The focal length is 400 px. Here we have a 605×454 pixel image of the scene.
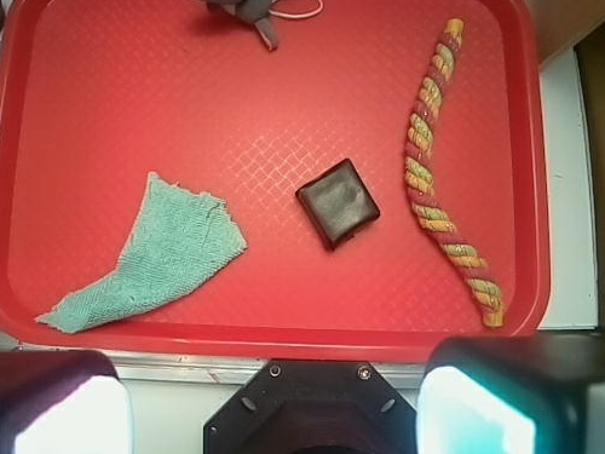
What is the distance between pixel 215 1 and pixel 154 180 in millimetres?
129

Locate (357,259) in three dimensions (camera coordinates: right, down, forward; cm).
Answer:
(3.9, 2.3, 28.7)

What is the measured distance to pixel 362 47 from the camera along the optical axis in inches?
12.00

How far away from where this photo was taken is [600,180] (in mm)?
305

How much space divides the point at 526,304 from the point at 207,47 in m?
0.295

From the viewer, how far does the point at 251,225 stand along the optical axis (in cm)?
28.2

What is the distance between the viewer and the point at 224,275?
10.87 inches

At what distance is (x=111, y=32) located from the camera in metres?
0.288

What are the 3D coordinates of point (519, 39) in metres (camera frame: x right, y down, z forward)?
(0.163, -0.140, 0.303)

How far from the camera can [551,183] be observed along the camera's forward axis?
0.314 metres

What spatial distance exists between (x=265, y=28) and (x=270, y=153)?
92 mm

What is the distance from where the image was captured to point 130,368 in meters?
0.265

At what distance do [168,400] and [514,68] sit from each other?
35.1 centimetres

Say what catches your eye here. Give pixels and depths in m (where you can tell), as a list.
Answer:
- small dark block (336, 202): 0.267 m
- light blue cloth (157, 254): 0.266 m
- red tray (253, 335): 0.267 m
- multicolored rope (420, 171)

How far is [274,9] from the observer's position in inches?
11.86
